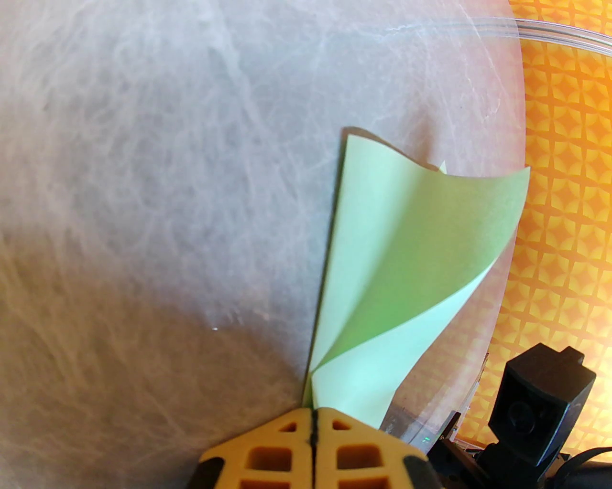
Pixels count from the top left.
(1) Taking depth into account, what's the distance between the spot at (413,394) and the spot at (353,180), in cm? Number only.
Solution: 16.1
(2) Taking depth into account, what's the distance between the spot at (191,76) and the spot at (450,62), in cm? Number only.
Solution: 13.2
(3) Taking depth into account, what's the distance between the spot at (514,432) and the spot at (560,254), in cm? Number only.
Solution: 54.6
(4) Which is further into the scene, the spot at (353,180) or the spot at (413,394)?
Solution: spot at (413,394)
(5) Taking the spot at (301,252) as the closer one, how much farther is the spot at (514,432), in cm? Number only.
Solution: 3.0
